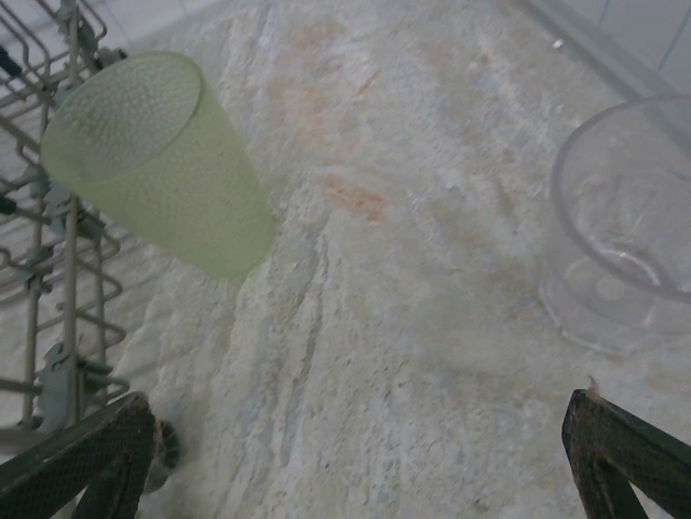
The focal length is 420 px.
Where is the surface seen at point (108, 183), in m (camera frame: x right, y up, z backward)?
(-0.096, 0.030, -0.166)

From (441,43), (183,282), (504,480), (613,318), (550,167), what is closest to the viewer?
(613,318)

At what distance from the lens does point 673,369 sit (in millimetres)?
192

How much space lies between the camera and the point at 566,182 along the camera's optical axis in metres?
0.158

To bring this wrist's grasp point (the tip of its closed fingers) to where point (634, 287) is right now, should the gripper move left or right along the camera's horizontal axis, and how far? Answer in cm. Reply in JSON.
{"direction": "right", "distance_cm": 8.6}

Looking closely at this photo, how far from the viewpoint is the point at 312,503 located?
20.0cm

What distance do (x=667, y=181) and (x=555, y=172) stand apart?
6.9cm

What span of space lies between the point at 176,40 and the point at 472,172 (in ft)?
1.095

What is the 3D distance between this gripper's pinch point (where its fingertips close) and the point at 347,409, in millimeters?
128

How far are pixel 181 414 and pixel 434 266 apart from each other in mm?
165

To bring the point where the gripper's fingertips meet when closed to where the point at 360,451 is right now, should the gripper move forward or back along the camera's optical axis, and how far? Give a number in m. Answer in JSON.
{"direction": "forward", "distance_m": 0.111}

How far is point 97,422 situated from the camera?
7.7 cm

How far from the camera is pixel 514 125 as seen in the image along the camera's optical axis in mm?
275

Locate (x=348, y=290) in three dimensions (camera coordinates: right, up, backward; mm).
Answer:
(-1, -18, -248)

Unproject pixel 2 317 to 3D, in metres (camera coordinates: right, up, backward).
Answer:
(-0.247, -0.041, -0.297)

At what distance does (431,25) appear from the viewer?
341mm

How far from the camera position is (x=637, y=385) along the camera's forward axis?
192mm

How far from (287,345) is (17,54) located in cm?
44.2

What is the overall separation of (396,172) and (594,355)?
15.6 cm

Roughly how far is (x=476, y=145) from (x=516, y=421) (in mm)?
169

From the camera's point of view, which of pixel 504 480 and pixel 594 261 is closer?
pixel 594 261

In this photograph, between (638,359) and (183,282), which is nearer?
(638,359)

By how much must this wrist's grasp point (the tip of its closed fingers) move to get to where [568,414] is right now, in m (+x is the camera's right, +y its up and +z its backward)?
(0.046, 0.001, 0.002)

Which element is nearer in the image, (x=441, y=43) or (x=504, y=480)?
(x=504, y=480)

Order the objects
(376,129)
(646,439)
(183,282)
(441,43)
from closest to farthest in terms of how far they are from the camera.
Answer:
1. (646,439)
2. (183,282)
3. (376,129)
4. (441,43)

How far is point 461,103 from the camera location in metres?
0.294

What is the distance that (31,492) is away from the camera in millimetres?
61
